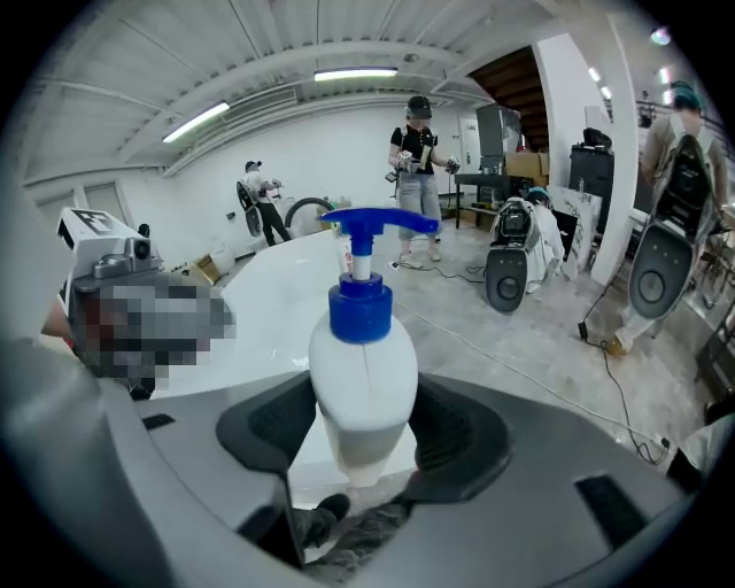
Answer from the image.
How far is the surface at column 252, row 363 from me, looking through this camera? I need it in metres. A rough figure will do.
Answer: 0.76
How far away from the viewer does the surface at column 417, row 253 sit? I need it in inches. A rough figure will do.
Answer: 81
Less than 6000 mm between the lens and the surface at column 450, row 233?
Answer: Yes.
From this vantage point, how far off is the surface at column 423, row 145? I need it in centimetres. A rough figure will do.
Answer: 119
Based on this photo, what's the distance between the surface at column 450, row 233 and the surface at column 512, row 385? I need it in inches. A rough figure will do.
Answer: 90
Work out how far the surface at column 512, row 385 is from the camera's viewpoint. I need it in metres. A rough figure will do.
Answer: 0.65
